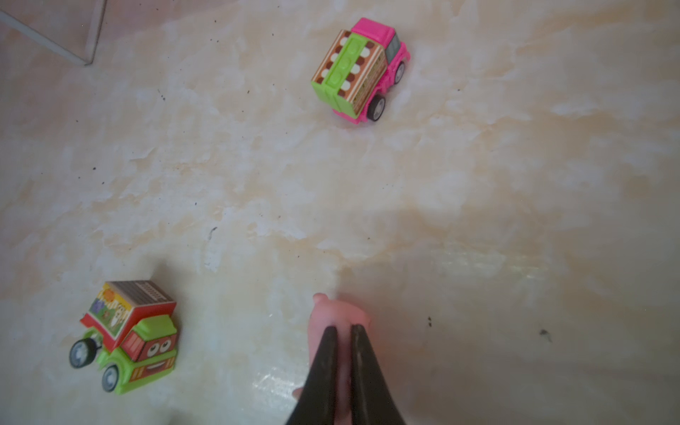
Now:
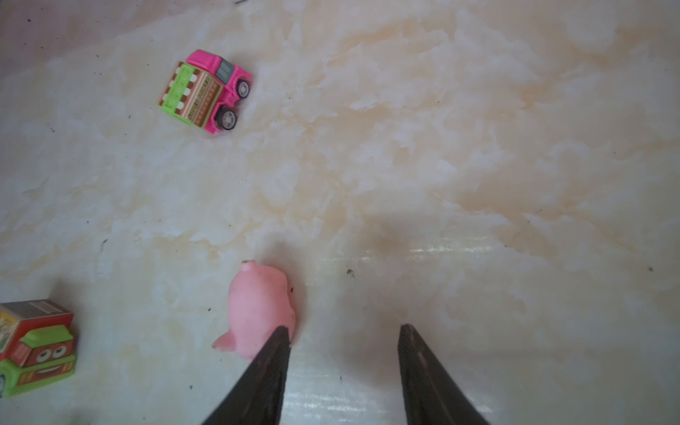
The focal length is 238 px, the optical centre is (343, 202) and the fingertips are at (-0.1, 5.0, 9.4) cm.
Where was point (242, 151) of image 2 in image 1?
[388, 149]
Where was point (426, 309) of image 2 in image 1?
out of view
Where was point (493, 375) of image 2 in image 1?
out of view
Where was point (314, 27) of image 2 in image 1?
[500, 2]
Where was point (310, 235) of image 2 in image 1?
[484, 272]
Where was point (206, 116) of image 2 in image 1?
[364, 102]
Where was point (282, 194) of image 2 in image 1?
[443, 211]
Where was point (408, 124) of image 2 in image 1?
[649, 144]
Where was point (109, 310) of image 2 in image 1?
[216, 308]
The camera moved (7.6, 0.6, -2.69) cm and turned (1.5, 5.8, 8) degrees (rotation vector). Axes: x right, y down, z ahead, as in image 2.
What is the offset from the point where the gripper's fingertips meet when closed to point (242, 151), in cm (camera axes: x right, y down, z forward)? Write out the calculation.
In image 1: (388, 149)
Lens distortion: small
Without the rotation = (388, 149) rotated by (-1.5, -5.8, -8) degrees = (356, 152)
Disparity in x = 356 - 242 = 114 px
Pixels from centre = 356 - 343 = 13 px
Depth = (focal length * move right - pixels from centre * move ahead) / disparity = (238 * 7.6 - 13 * (-2.69)) / 114 = (1808.8 - (-34.97)) / 114 = 1843.77 / 114 = 16.2 cm
Right of the camera ≈ -6.9 cm
Down from the camera ≈ -3.2 cm
From the fingertips = (right, down, depth) - fingertips = (-6.9, -3.2, 16.2) - (-0.1, 5.0, 9.4) = (-6.8, -8.2, 6.8) cm
Would closing now pinch that exact spot? no
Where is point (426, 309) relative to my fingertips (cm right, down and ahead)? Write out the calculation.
In image 1: out of view, so can't triangulate
Depth by eye ≈ 12.2 cm
Right of the camera ≈ 4.3 cm
Down from the camera ≈ 5.2 cm
From the fingertips = (right, down, depth) - fingertips = (4.3, 5.2, 12.2) - (-0.1, 5.0, 9.4) = (4.4, 0.2, 2.8) cm
Would closing now pinch that exact spot? no
